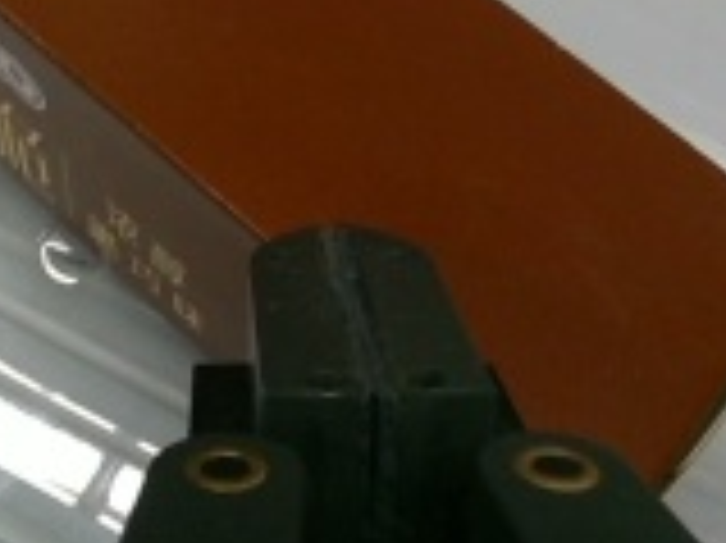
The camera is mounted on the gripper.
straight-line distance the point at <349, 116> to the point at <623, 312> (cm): 3.5
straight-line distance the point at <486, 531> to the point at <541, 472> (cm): 0.7
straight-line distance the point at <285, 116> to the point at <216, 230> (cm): 1.4
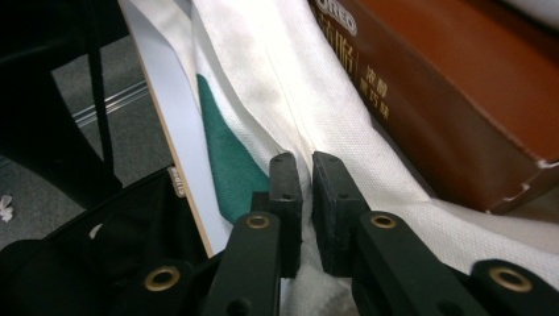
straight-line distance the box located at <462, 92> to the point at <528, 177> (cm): 2.9
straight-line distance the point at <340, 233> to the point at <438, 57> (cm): 6.8
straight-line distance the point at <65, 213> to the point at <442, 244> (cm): 114.4
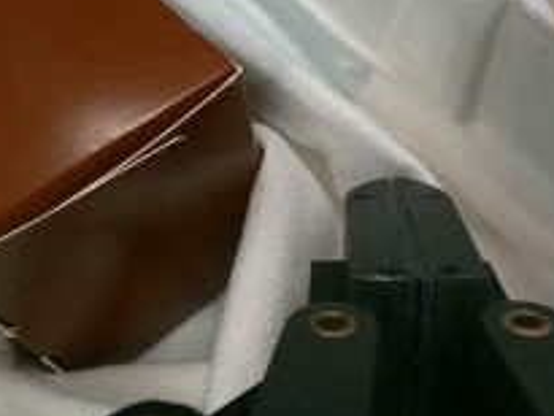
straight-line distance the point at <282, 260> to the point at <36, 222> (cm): 3.4
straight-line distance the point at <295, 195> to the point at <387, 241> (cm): 1.7
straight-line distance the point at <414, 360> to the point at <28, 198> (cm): 5.5
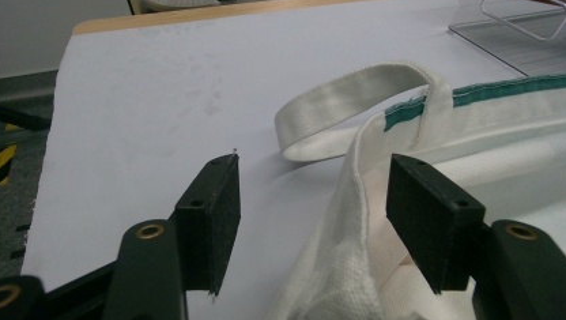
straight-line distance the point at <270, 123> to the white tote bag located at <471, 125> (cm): 13.5
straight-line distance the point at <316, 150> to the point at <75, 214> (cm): 15.3
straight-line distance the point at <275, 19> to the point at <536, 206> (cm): 32.3
